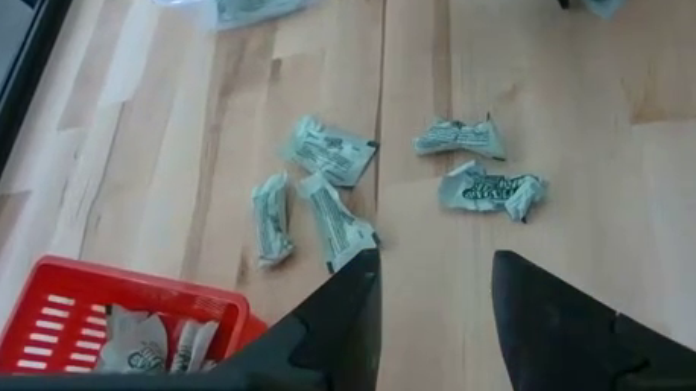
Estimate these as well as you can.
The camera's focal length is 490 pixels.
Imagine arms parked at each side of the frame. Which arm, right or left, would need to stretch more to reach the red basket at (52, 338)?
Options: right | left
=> right
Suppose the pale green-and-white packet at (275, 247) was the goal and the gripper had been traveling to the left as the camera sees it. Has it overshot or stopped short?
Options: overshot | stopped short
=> stopped short
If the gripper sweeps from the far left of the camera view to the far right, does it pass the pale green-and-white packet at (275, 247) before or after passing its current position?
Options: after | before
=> before
